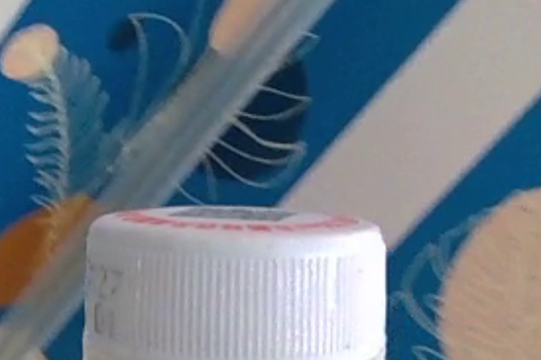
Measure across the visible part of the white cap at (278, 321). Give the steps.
Actual span ≈ 3.1 cm
Endpoints: (87, 315), (384, 325)
Span in pixels = √((384 - 87)² + (325 - 315)²) = 297 px
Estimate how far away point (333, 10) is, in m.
0.75
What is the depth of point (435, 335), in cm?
70.7
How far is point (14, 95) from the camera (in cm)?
61.1
